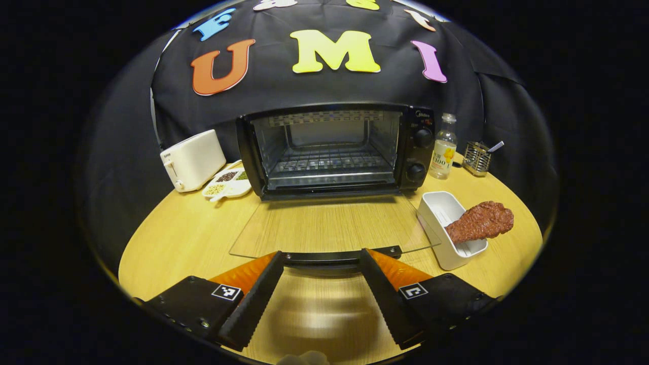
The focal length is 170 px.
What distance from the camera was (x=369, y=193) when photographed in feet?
0.91

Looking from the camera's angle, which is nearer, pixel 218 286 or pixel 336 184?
pixel 218 286

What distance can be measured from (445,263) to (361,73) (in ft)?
2.16

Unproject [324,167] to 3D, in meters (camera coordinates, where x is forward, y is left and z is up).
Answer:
(0.335, -0.003, 0.043)

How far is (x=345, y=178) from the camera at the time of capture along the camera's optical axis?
298 millimetres

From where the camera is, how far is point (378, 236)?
217 mm

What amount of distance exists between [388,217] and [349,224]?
6.7 cm

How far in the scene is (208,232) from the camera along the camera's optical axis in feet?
0.78

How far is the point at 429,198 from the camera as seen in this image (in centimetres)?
22.9

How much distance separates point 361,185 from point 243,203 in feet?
0.80

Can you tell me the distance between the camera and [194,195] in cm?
35.8

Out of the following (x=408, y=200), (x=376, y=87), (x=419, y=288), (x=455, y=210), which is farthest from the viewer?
(x=376, y=87)

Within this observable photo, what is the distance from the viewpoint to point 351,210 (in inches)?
10.81

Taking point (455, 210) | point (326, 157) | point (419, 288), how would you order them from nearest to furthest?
1. point (419, 288)
2. point (455, 210)
3. point (326, 157)

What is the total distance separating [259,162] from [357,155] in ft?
0.73

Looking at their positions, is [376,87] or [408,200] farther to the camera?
[376,87]

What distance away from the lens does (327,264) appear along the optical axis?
0.15 meters

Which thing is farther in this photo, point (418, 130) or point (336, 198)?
point (336, 198)

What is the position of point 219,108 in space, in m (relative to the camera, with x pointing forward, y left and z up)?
(0.450, 0.385, 0.328)

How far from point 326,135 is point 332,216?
302 millimetres

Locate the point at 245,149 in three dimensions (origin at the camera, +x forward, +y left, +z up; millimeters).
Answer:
(243, 129, 69)

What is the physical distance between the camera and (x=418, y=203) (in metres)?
0.27

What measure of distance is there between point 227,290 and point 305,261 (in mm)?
94
